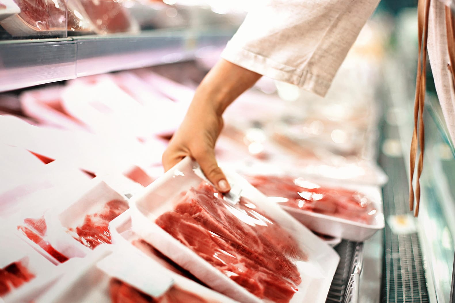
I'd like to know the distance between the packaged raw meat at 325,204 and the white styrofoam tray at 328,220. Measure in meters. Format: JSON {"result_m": 0.044}
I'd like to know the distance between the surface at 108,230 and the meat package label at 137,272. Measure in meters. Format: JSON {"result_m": 0.057}
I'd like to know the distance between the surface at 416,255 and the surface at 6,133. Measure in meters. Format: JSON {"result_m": 0.576}
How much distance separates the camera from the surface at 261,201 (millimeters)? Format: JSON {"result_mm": 656}
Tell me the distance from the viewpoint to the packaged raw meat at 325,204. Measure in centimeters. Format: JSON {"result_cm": 72.9}
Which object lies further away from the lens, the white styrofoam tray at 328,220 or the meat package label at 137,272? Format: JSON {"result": "white styrofoam tray"}
